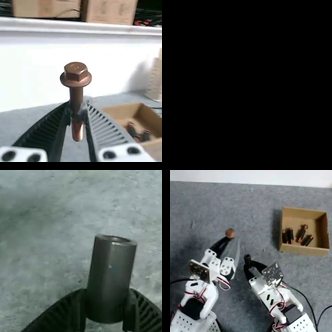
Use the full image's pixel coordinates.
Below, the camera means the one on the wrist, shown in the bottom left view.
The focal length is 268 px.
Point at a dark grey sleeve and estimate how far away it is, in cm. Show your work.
Position in the image: (111, 275)
Endpoints: (89, 276), (129, 283)
Span in pixels = √((129 − 89)² + (283 − 276)²) = 41 px
True span ≈ 1.9 cm
Distance = focal length × true span / span in pixels = 268 × 1.9 / 41 = 12.4 cm
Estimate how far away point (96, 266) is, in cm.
12.1
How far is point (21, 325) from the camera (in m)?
0.21
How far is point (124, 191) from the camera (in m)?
0.35
